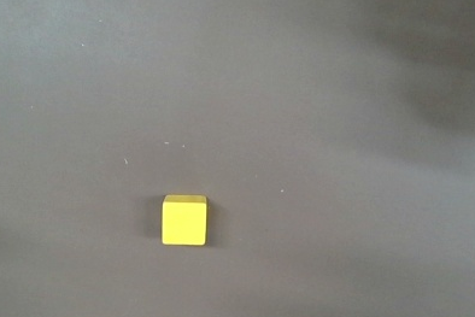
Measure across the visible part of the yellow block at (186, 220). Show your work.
Real span ≈ 5.3 cm
Opposite edges: (160, 219), (207, 221)
Span in the image = √((207 - 160)² + (221 - 219)²) = 47 px
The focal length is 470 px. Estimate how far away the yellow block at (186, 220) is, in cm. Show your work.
Depth = focal length × real span / span in the image = 470 × 5.3 / 47 = 53.0 cm
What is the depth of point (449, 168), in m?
0.562
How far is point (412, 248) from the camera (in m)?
0.582
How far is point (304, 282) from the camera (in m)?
0.594
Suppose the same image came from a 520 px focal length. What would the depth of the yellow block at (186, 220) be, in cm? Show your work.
Depth = focal length × real span / span in the image = 520 × 5.3 / 47 = 58.6 cm
